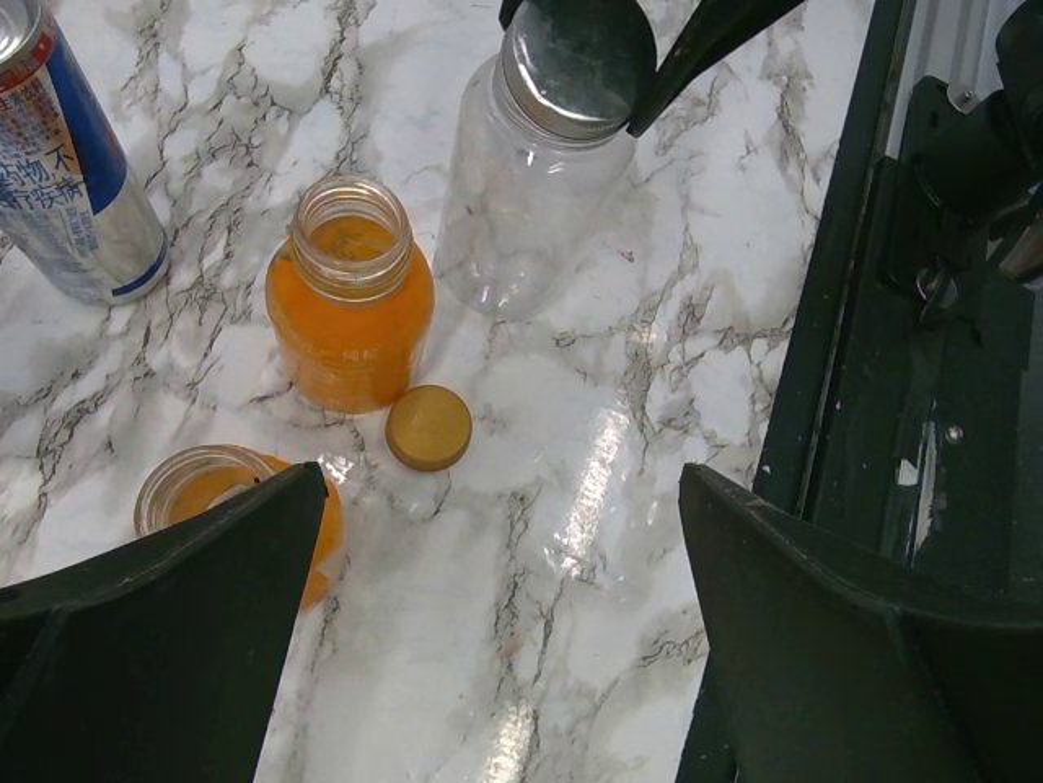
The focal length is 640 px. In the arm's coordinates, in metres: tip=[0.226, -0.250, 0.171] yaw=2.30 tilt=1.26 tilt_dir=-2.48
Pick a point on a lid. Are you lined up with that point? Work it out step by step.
Lid: pixel (429, 423)
Spot straight below the gripper: (440, 563)
Error right in the image ≈ -0.010 m
Error up in the image ≈ 0.061 m
Image right, in the arm's axes = (cos(yaw), sin(yaw)) = (cos(2.30), sin(2.30)) = (-0.666, 0.746)
Image up, in the arm's axes = (-sin(yaw), cos(yaw)) = (-0.746, -0.666)
Move = error right * image right + error up * image up = -0.010 * (-0.666, 0.746) + 0.061 * (-0.746, -0.666) = (-0.039, -0.048) m
Goal = tip + move = (0.226, -0.250) + (-0.039, -0.048) = (0.187, -0.298) m
Length of the move = sqrt((-0.039)^2 + (-0.048)^2) = 0.062 m
Lined up (within 0.02 m)? 0.062 >= 0.02, so no
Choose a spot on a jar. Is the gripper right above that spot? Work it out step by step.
Jar: pixel (349, 289)
Spot straight below the gripper: (440, 563)
Error right in the image ≈ -0.043 m
Error up in the image ≈ 0.073 m
Image right, in the arm's axes = (cos(yaw), sin(yaw)) = (cos(2.30), sin(2.30)) = (-0.666, 0.746)
Image up, in the arm's axes = (-sin(yaw), cos(yaw)) = (-0.746, -0.666)
Move = error right * image right + error up * image up = -0.043 * (-0.666, 0.746) + 0.073 * (-0.746, -0.666) = (-0.026, -0.081) m
Goal = tip + move = (0.226, -0.250) + (-0.026, -0.081) = (0.200, -0.331) m
Length of the move = sqrt((-0.026)^2 + (-0.081)^2) = 0.085 m
Lined up (within 0.02 m)? 0.085 >= 0.02, so no
